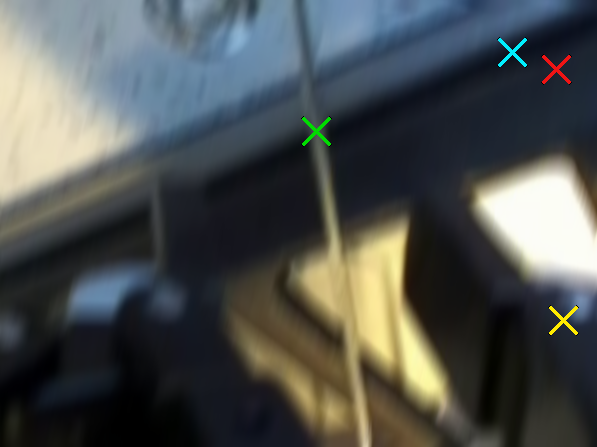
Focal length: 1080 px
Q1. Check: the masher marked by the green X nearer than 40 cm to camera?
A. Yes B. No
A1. A.

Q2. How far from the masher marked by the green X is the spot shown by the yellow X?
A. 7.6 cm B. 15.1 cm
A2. A.

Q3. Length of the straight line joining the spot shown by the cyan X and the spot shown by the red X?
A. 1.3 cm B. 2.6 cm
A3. A.

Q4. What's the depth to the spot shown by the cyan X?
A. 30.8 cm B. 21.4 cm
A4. B.

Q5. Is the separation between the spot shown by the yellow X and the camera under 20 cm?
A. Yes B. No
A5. A.

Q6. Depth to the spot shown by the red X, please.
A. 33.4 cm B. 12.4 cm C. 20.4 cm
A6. C.

